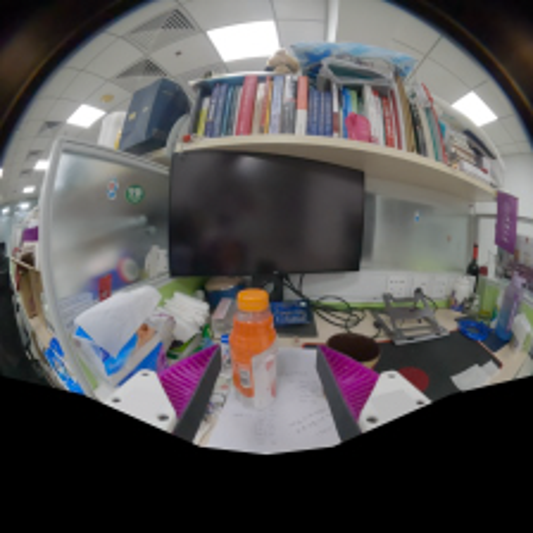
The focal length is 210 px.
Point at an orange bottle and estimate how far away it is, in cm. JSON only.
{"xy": [251, 343], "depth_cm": 22.2}
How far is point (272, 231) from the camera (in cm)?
48.0
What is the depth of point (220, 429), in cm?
22.1
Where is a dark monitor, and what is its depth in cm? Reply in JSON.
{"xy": [267, 215], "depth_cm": 47.0}
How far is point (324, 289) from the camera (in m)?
0.634
